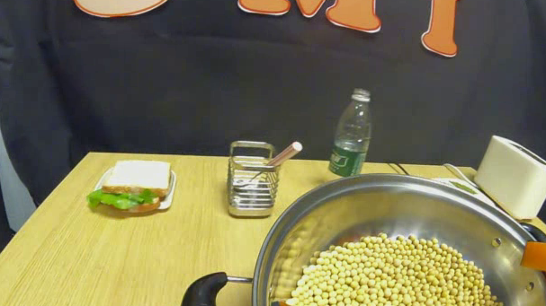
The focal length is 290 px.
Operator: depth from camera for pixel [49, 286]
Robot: 22.1 cm
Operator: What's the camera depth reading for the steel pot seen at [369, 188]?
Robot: 25.7 cm
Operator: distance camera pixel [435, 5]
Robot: 64.0 cm
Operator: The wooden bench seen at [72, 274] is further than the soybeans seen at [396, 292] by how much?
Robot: 4.6 cm
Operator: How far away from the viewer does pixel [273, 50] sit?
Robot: 65.7 cm
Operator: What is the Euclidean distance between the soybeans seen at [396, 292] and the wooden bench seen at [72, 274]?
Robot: 35.5 cm
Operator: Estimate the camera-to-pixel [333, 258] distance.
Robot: 23.9 cm
